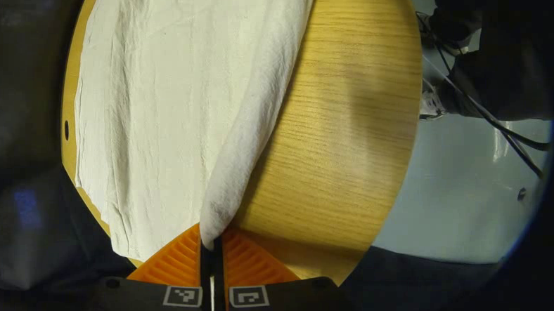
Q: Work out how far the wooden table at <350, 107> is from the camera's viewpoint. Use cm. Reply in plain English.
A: The depth is 9.1 cm.
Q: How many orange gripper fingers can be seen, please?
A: Two
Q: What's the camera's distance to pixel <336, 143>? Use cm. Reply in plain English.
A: Roughly 9.7 cm.
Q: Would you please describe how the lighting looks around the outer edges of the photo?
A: Mostly dark and shadowy
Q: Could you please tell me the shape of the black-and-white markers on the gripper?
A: Roughly rectangular
